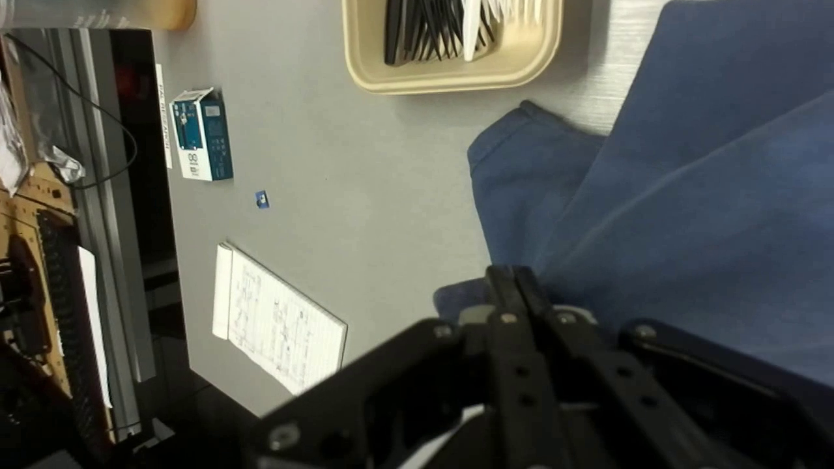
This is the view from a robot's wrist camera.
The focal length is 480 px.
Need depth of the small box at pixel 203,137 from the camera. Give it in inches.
Looks like 19.8in.
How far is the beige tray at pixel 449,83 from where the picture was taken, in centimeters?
The camera is 28.4cm from the beige tray at pixel 449,83.
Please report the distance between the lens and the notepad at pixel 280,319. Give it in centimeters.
Approximately 53.1cm.
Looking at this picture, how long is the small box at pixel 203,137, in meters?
I'd put the small box at pixel 203,137 at 0.097m.
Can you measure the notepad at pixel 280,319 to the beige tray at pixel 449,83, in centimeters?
~35.3cm
